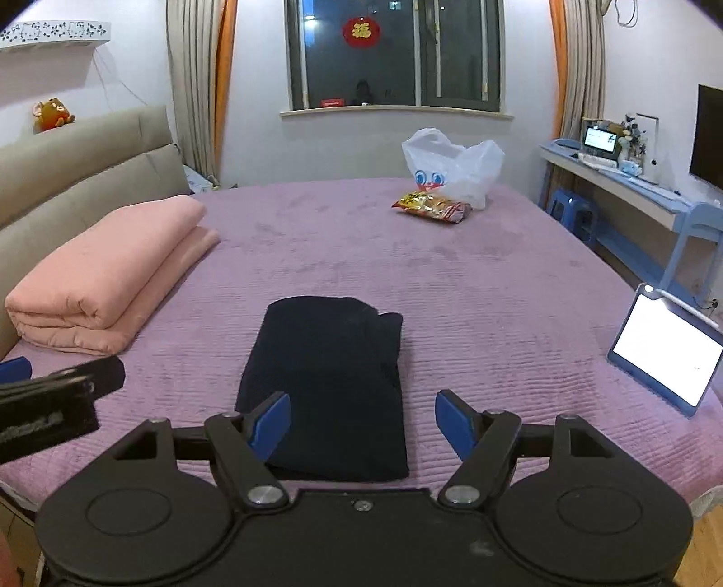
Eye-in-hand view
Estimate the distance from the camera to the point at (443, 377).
0.56m.
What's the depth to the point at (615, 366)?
0.54m.
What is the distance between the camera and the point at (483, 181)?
1.19m.
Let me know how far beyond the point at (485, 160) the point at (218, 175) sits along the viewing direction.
1.05m.
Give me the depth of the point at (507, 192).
1.50m.
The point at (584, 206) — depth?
1.87m.
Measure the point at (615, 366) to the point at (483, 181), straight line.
0.91m.
